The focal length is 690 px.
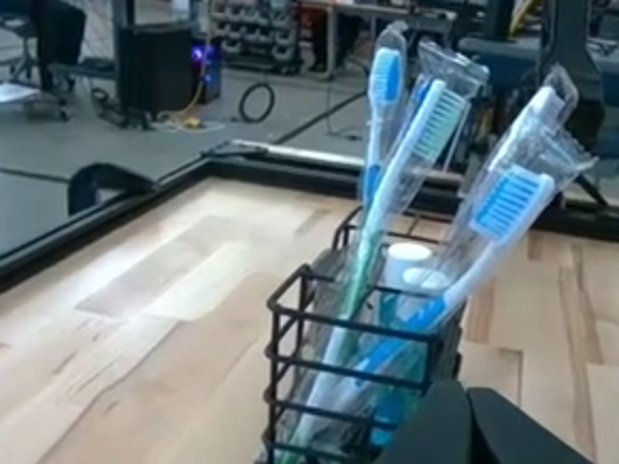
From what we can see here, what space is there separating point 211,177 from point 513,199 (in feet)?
1.997

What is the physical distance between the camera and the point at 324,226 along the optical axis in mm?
705

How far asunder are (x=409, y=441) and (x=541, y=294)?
21.04 inches

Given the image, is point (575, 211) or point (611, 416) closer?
point (611, 416)

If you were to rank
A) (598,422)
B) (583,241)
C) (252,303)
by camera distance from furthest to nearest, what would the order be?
1. (583,241)
2. (252,303)
3. (598,422)

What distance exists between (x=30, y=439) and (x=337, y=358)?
0.606 feet

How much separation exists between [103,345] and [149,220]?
0.236m

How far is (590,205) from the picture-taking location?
2.441 ft

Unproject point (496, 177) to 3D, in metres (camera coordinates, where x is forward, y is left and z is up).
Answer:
(0.254, -0.070, 0.020)

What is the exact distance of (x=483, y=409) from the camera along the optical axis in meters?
0.092

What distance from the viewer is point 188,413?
1.338 feet

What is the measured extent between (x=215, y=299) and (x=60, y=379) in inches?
5.51

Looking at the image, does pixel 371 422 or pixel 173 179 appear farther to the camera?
pixel 173 179

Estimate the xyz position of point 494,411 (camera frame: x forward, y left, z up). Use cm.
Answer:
(9.1, -2.5, -2.5)

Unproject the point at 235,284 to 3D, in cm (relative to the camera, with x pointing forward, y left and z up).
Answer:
(57.0, 5.9, -4.3)

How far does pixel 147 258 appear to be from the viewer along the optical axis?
0.606 metres

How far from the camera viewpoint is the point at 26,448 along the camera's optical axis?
1.241 feet

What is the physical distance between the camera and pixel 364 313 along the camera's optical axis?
1.024 feet

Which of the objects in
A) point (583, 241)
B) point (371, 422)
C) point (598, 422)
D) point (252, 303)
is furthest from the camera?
point (583, 241)

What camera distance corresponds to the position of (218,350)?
474mm

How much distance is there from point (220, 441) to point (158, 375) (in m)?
0.077

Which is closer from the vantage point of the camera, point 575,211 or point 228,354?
point 228,354

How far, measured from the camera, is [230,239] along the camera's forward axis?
2.157 ft
